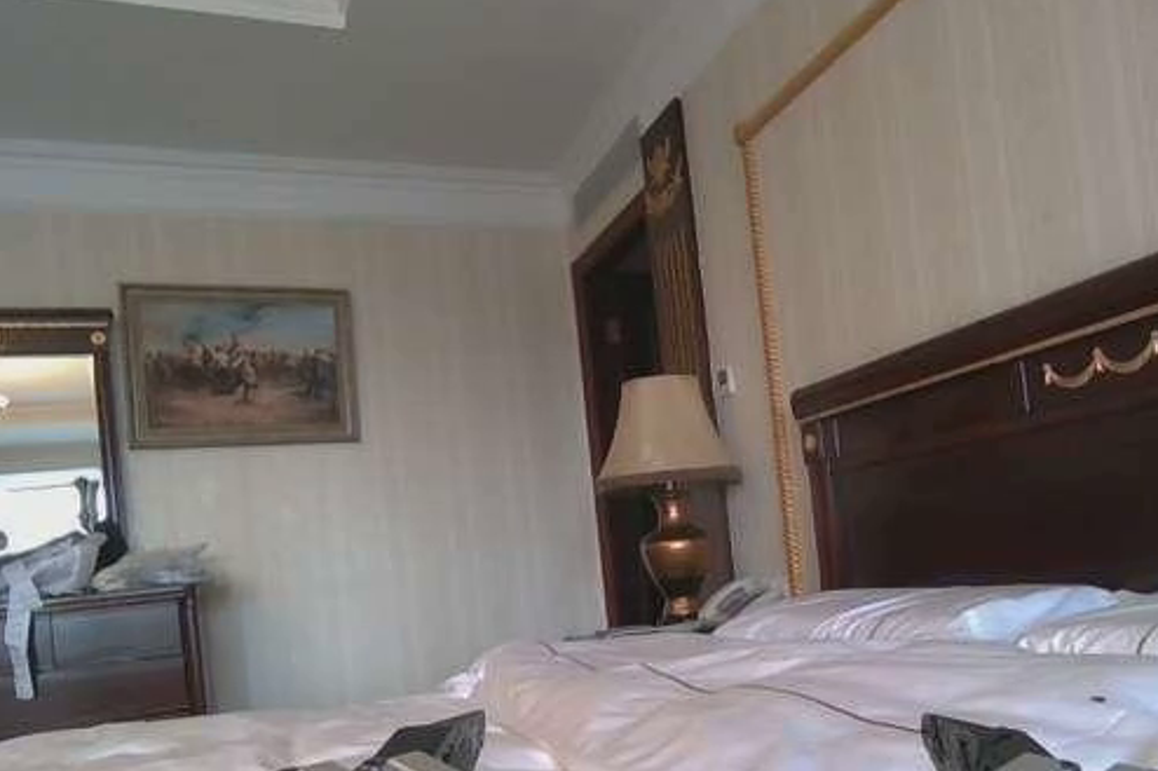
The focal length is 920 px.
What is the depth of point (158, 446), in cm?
338.1
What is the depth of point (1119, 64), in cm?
151.4
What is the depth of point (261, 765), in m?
1.162
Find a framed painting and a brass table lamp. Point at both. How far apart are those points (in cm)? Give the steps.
Framed painting: pixel (235, 366), depth ~ 350.8 cm
Brass table lamp: pixel (666, 444), depth ~ 263.9 cm
Offset in the image plane ~ 168.8 cm
Depth offset = 350.8 - 263.9 = 86.9 cm
Straight-line distance = sqrt(offset in the image plane**2 + depth offset**2) = sqrt(168.8**2 + 86.9**2) = 189.9 cm
